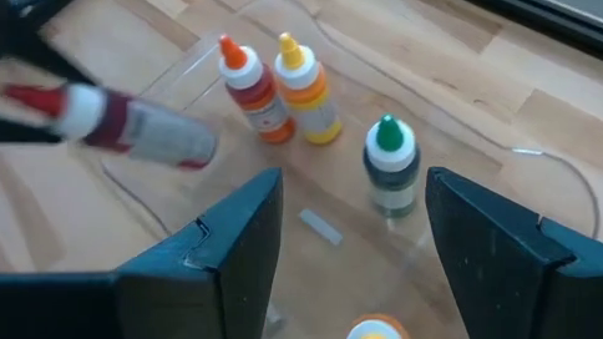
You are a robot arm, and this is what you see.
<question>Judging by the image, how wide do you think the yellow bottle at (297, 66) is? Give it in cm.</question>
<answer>About 3.1 cm</answer>
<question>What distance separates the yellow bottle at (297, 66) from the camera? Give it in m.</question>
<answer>About 0.263 m</answer>
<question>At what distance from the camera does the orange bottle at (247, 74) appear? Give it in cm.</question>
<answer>About 27.4 cm</answer>
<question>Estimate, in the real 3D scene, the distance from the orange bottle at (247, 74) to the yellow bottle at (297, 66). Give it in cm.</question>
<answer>About 3.6 cm</answer>
